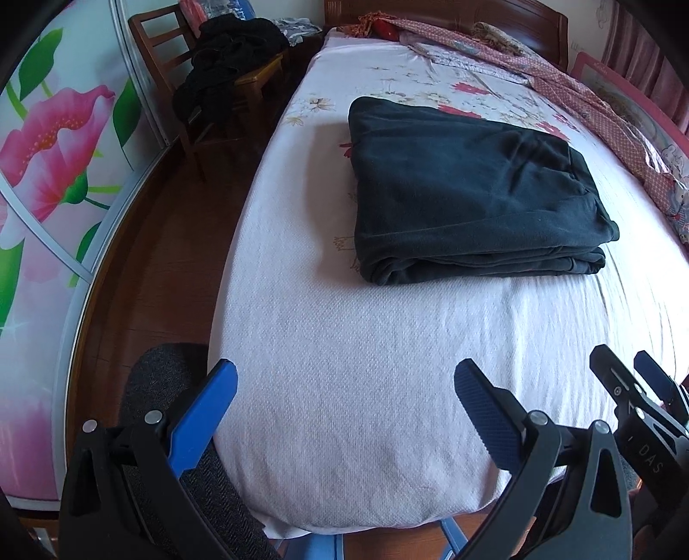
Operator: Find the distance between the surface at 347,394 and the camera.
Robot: around 171 millimetres
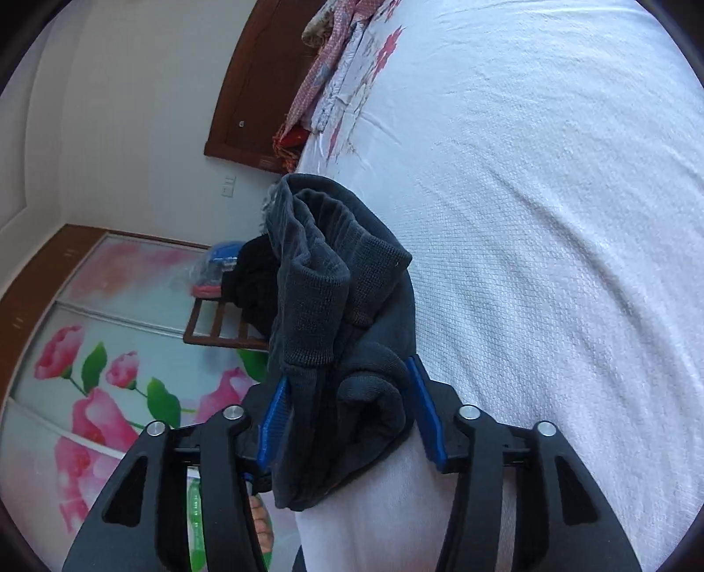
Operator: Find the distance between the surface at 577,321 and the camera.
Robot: around 65 millimetres
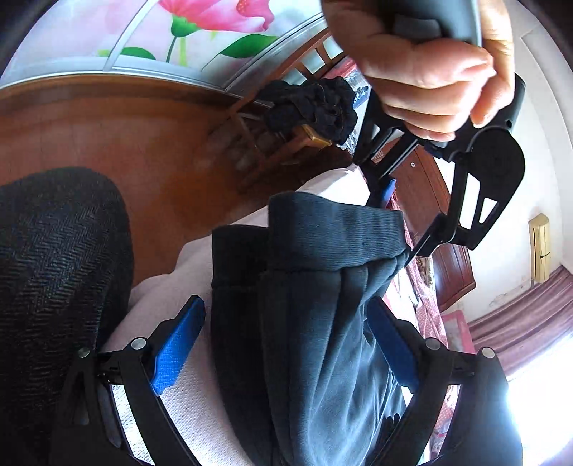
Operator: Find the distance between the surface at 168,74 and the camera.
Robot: around 711 millimetres
